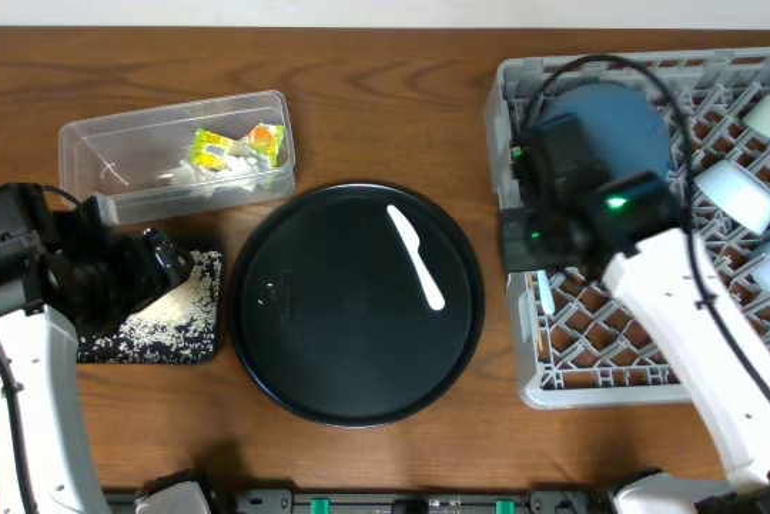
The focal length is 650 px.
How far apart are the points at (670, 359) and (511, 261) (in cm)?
22.1
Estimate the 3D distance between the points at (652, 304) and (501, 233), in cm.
22.3
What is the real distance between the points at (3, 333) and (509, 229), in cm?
46.1
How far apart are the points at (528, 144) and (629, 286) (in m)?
0.163
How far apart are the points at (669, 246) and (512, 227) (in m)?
0.210
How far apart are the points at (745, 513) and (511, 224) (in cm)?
33.9
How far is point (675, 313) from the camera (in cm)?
45.2
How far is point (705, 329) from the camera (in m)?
0.443
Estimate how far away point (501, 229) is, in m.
0.669
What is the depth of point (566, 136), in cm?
55.3
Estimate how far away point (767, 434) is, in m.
0.409
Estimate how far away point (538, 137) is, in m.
0.562
